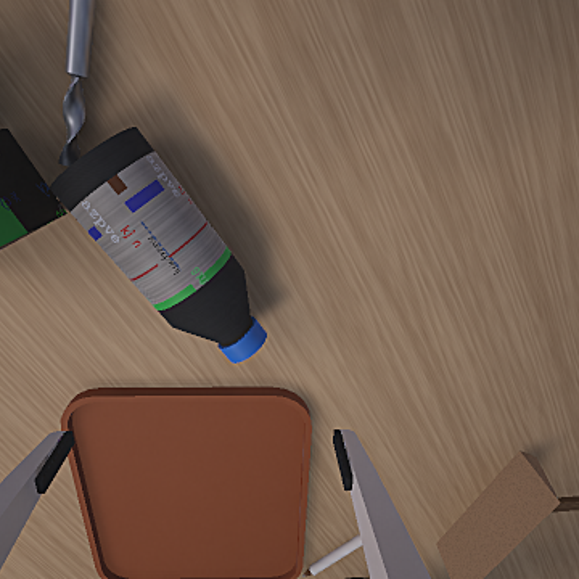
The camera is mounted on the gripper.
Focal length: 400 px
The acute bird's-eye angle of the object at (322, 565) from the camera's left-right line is 44 deg.
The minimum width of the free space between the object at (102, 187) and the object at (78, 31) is 5 millimetres.
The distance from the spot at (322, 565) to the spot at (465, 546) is 131 millimetres.
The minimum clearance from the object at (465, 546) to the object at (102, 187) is 251 millimetres.
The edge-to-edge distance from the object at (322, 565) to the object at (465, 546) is 63 millimetres.
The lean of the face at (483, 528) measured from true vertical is 0 deg.
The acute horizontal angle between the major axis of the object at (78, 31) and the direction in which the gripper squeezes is 76 deg.
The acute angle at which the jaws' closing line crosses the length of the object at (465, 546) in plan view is 67 deg.
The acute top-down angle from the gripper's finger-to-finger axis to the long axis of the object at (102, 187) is 55 deg.
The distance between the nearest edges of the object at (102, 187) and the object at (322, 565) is 235 millimetres.
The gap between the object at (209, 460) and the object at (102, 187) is 47 millimetres.
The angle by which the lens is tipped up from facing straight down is 23 deg.
